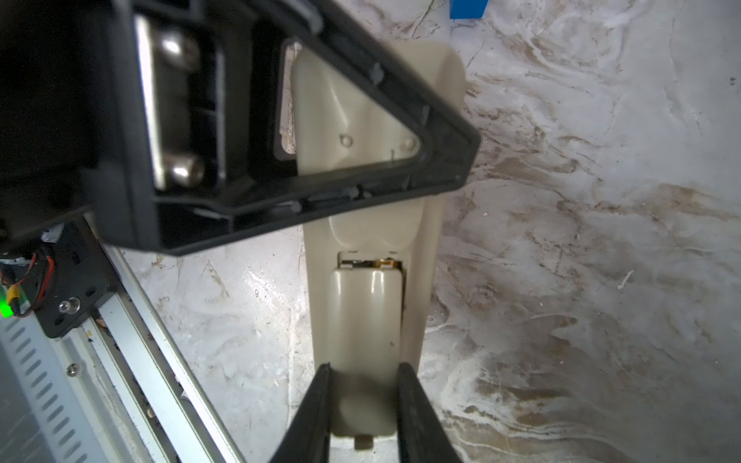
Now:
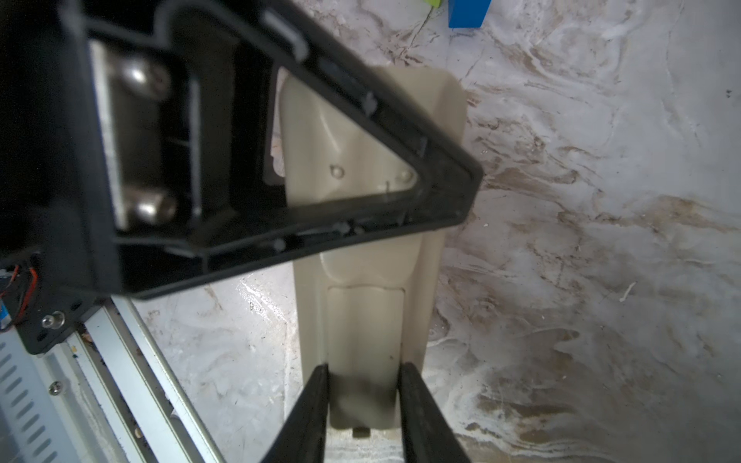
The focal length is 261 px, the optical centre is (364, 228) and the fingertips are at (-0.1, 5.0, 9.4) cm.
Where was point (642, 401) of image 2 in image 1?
[638, 385]
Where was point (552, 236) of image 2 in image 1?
[551, 225]
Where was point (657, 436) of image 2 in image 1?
[652, 420]
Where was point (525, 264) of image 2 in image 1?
[523, 252]
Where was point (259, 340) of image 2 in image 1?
[265, 325]
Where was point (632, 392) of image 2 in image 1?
[628, 377]
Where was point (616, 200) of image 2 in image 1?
[615, 189]
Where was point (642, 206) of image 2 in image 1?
[641, 195]
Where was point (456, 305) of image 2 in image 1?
[455, 292]
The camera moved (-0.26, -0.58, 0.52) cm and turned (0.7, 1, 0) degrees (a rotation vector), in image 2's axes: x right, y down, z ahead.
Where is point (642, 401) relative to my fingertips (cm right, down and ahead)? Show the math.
Match in image 1: (638, 385)
Lens distortion: small, but non-square pixels can throw off triangulation
Estimated depth: about 18.3 cm
Right of the camera: about 19.6 cm
Down from the camera: about 11.3 cm
From the fingertips = (right, down, depth) - fingertips = (19.6, 11.3, 18.3) - (-0.1, 5.0, 9.4) = (19.7, 6.3, 8.9) cm
Is that point where the fingertips would close? no
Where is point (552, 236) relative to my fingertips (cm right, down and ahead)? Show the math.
Match in image 1: (551, 225)
Lens distortion: small
Without the rotation = (551, 225) rotated by (-0.7, -1, 0) degrees = (544, 228)
Shift in x = 544 - 552 = -8 px, too small to triangulate
Estimated depth: about 20.6 cm
Right of the camera = (x - centre x) * depth / focal length = (552 - 364) * 20.6 / 261 = 14.8 cm
Down from the camera = (y - centre y) * depth / focal length = (236 - 228) * 20.6 / 261 = 0.6 cm
From the fingertips = (right, down, depth) - fingertips = (14.8, 0.6, 20.6) - (-0.1, 5.0, 9.4) = (14.9, -4.4, 11.2) cm
Is that point where the fingertips would close? no
